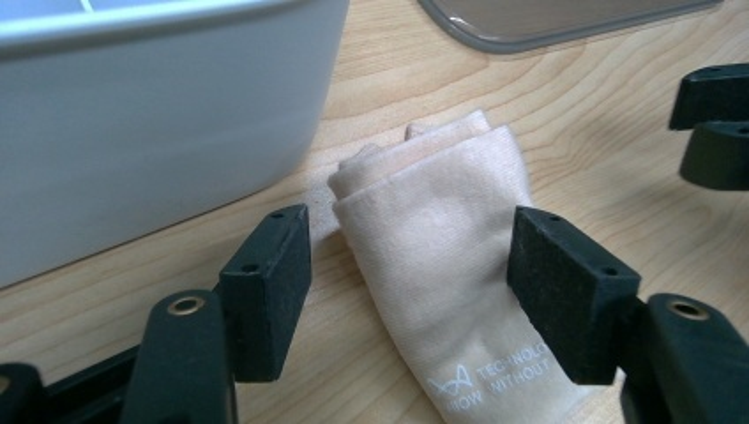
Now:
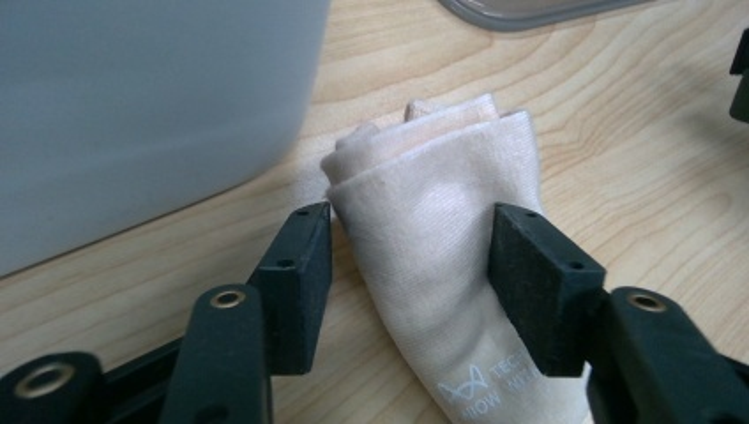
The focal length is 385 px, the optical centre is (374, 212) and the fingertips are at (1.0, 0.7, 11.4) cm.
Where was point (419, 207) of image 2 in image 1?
[408, 223]
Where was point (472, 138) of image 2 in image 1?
[464, 153]
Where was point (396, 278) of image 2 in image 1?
[388, 284]
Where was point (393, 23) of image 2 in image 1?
[396, 46]
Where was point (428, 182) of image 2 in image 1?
[421, 199]
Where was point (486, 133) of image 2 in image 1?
[477, 146]
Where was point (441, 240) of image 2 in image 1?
[430, 252]
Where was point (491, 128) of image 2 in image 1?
[481, 141]
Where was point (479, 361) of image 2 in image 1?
[467, 362]
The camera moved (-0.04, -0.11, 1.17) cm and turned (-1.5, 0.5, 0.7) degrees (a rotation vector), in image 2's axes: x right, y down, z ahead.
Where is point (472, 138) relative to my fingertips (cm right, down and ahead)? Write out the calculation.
In image 1: (464, 153)
Lens distortion: small
Corrected for the turn = (464, 153) rotated by (1.5, -0.5, -0.7) degrees = (460, 142)
Shift in x = 460 − 472 = -12 px
Pixels from centre = 460 − 374 = 86 px
Depth = (focal length × move right − pixels from centre × move ahead) / shift = (385 × (-0.04) − 86 × 1.17) / (-12) = (-15.4 − 100.62) / (-12) = -116.02 / (-12) = 9.7 cm
Right of the camera = (x − centre x) × depth / focal length = (472 − 374) × 9.7 / 385 = 2.5 cm
Down from the camera = (y − centre y) × depth / focal length = (138 − 212) × 9.7 / 385 = -1.9 cm
Offset = (right, down, depth) − fingertips = (2.5, -1.9, 9.7) − (1.0, 0.7, 11.4) = (1.5, -2.6, -1.7) cm
If I closed now, would that point be between the fingertips? no
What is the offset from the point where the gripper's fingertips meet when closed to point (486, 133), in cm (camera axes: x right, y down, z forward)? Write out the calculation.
In image 1: (477, 146)
Lens distortion: small
Corrected for the turn = (477, 146) rotated by (1.5, -0.5, -0.7) degrees = (473, 134)
Shift in x = 473 − 486 = -13 px
Pixels from centre = 473 − 374 = 99 px
Depth = (focal length × move right − pixels from centre × move ahead) / shift = (385 × (-0.04) − 99 × 1.17) / (-13) = (-15.4 − 115.83) / (-13) = -131.23 / (-13) = 10.1 cm
Right of the camera = (x − centre x) × depth / focal length = (486 − 374) × 10.1 / 385 = 2.9 cm
Down from the camera = (y − centre y) × depth / focal length = (133 − 212) × 10.1 / 385 = -2.1 cm
Offset = (right, down, depth) − fingertips = (2.9, -2.1, 10.1) − (1.0, 0.7, 11.4) = (1.9, -2.8, -1.3) cm
If I closed now, would that point be between the fingertips? no
